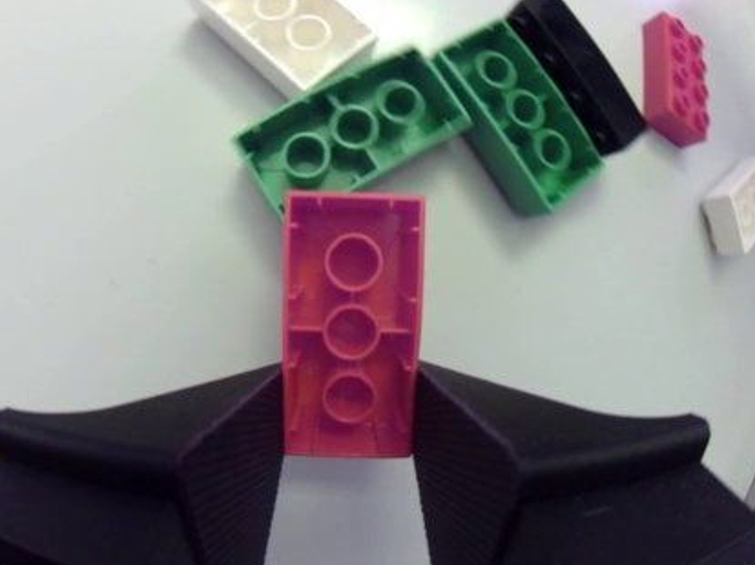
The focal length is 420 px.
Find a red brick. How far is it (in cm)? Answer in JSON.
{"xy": [351, 319], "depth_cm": 9.6}
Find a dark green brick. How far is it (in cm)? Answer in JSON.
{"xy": [351, 132], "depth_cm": 11.8}
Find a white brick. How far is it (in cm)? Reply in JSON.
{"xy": [278, 17], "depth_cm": 11.4}
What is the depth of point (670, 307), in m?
0.147
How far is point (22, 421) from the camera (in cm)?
3.8
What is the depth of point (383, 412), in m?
0.096
